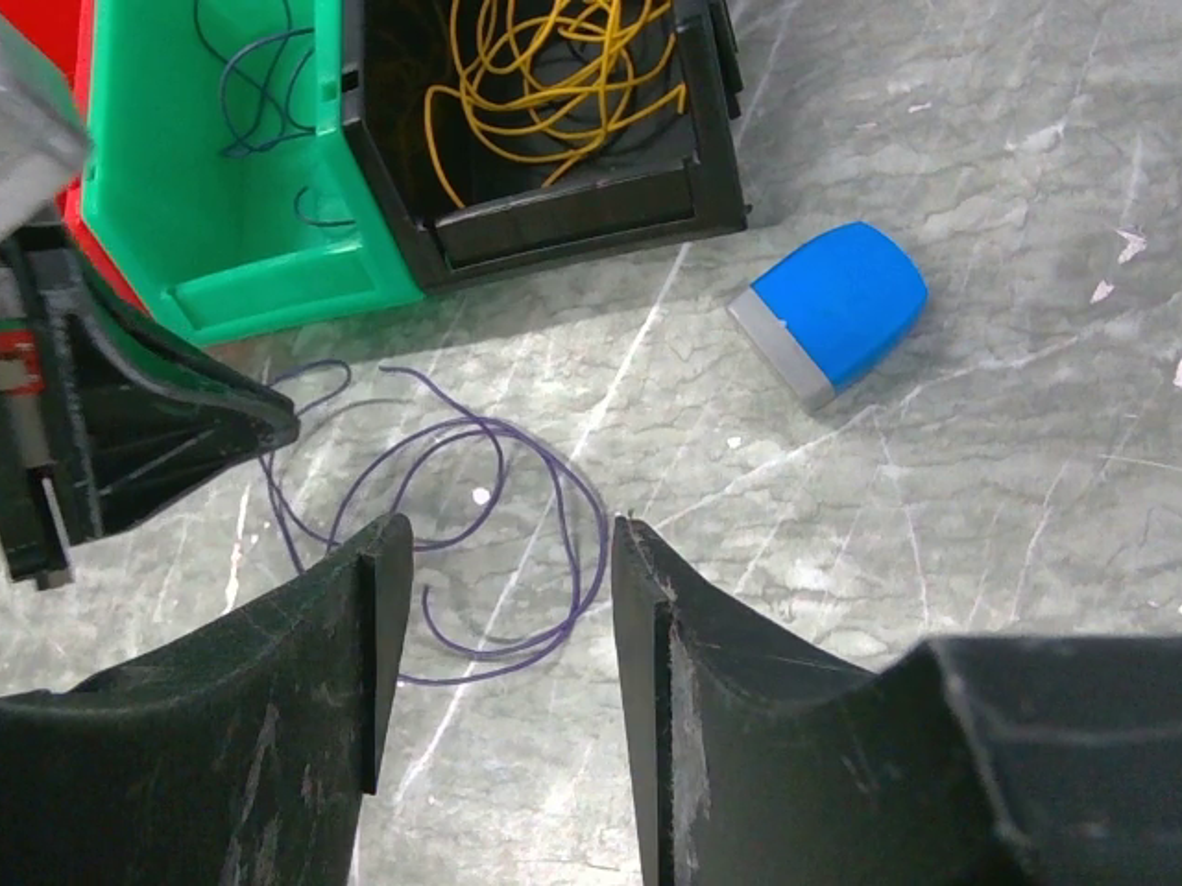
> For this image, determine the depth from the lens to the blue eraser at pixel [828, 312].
roughly 9.8 in
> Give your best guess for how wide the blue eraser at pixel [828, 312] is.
roughly 2.1 in
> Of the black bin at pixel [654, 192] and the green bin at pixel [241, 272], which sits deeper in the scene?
the green bin
